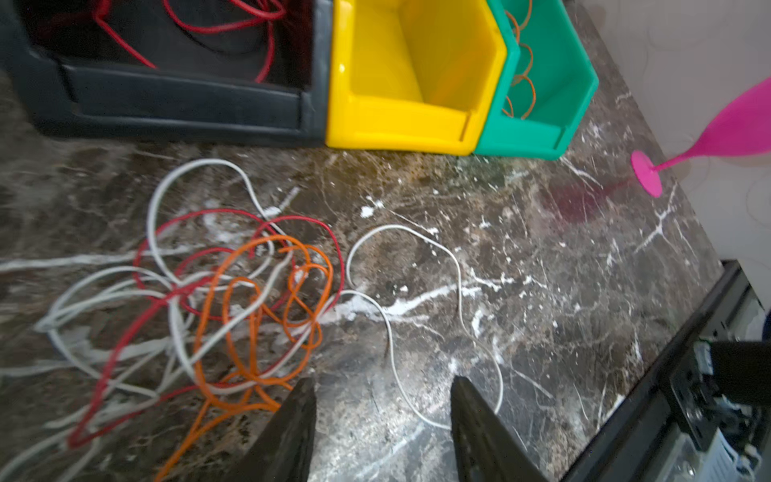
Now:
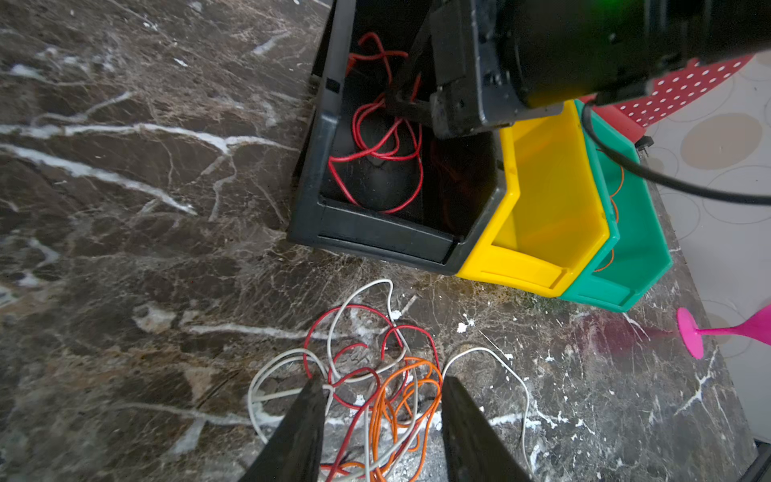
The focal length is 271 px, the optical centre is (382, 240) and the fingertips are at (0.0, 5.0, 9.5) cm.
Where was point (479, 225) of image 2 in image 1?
[318, 60]
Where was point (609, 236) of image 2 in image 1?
[507, 54]
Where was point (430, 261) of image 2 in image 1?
[279, 128]
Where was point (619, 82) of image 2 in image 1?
out of view
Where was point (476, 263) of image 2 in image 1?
[342, 119]
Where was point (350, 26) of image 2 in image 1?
out of view
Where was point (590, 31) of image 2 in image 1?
out of view
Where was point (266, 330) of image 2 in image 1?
[77, 259]
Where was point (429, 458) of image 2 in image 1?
[343, 349]
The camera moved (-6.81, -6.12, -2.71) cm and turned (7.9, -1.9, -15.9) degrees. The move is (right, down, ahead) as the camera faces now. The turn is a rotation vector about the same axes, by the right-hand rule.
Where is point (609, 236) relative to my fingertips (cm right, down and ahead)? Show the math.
In image 1: (507, 54)
Lens distortion: small, but non-square pixels can throw off triangulation
Depth by eye ≈ 22.0 cm
Right of the camera = (x − centre x) × depth ÷ focal length = (609 − 382) × 22.0 ÷ 271 = 18.4 cm
Down from the camera = (y − centre y) × depth ÷ focal length = (236 − 240) × 22.0 ÷ 271 = -0.3 cm
From the fingertips = (right, down, depth) − fingertips = (18.4, -0.3, 22.0) − (0.0, 5.0, 9.5) = (18.4, -5.3, 12.5) cm
Between the fingers? no
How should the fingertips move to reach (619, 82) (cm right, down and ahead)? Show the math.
In image 1: out of view, so can't triangulate
Depth by eye ≈ 9.9 cm
Right of the camera ≈ 8.7 cm
Down from the camera ≈ -5.4 cm
From the fingertips = (right, down, depth) − fingertips = (8.7, -5.4, 9.9) − (0.0, 5.0, 9.5) = (8.7, -10.4, 0.4) cm
Between the fingers? no
